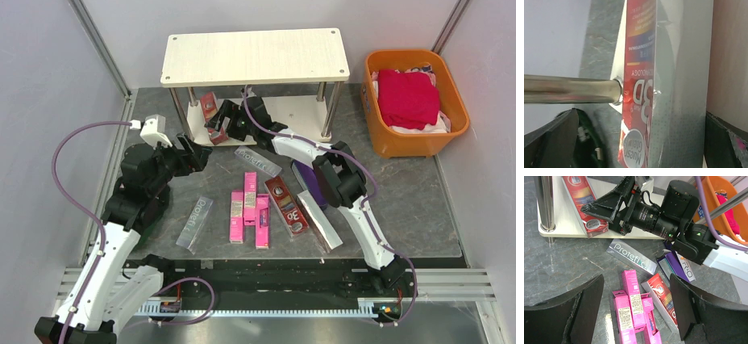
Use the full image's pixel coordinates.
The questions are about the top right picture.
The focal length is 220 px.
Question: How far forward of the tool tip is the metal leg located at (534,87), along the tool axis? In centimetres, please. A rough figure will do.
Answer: about 4 centimeters

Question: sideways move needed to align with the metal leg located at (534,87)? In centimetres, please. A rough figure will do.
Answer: 9 centimeters to the left

